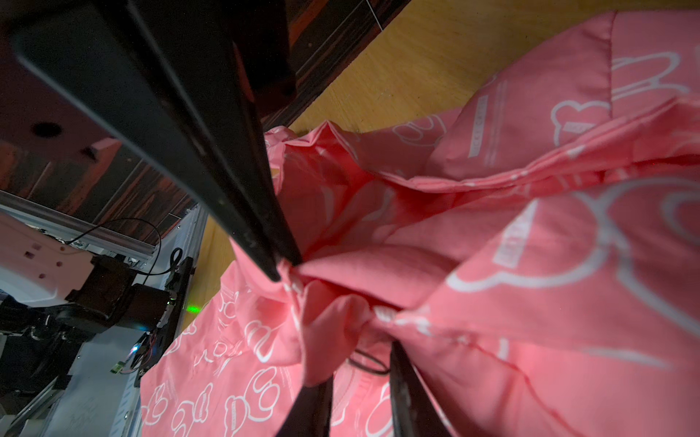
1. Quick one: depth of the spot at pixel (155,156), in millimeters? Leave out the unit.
60
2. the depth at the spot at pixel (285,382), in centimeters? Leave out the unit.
19.7
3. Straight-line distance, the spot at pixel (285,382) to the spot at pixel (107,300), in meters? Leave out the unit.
0.341
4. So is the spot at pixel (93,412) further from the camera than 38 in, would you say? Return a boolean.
false
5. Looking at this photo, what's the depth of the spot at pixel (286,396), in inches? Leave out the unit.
7.5
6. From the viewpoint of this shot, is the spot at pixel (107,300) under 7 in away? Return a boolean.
false
